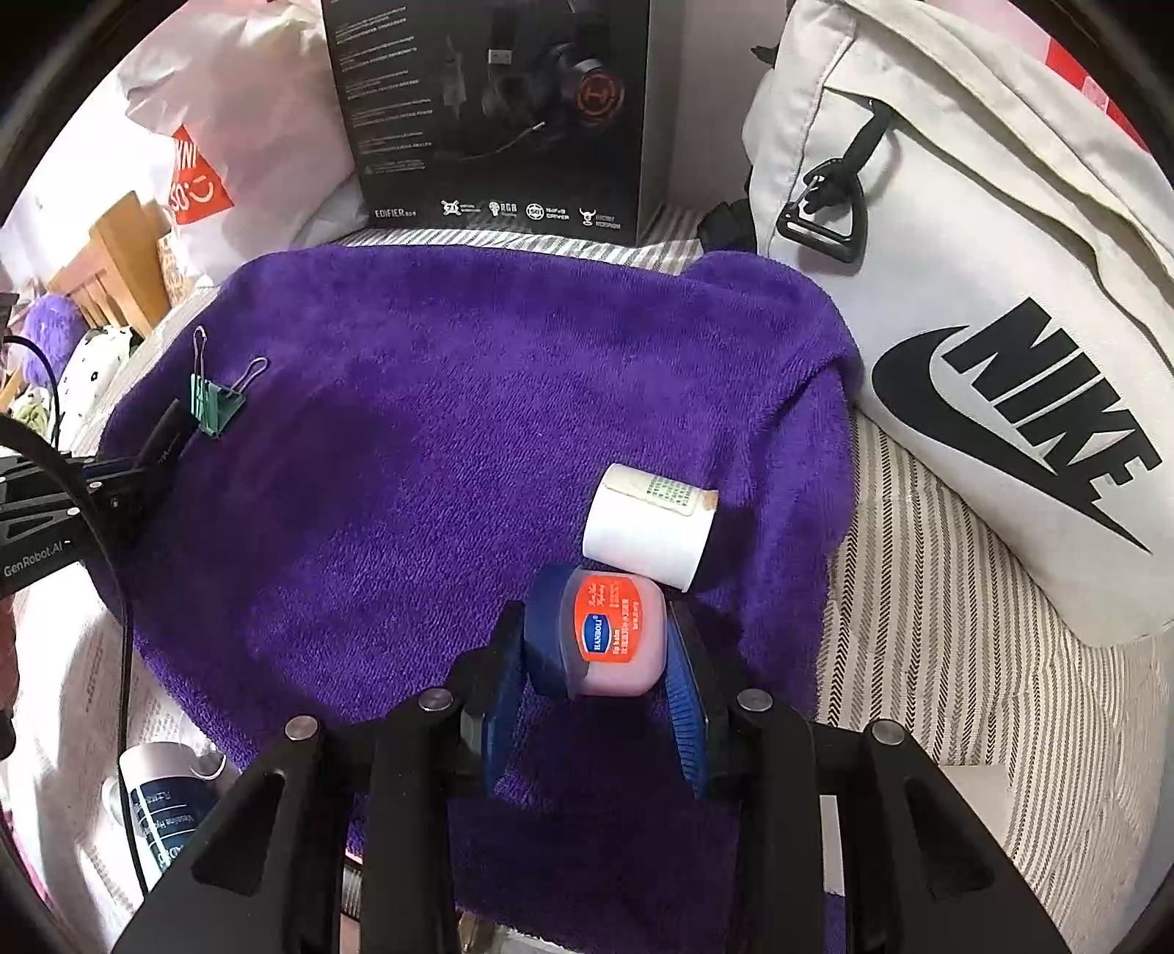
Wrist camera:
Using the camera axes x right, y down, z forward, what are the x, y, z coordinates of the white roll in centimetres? (1.4, 0.6, 11.4)
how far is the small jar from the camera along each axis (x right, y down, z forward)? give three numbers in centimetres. (-0.1, 3.0, 10.7)
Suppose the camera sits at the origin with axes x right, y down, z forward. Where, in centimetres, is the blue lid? (-1.3, 2.6, 10.9)
